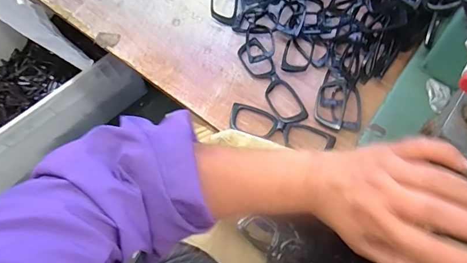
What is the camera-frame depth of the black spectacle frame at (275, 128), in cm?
50.2
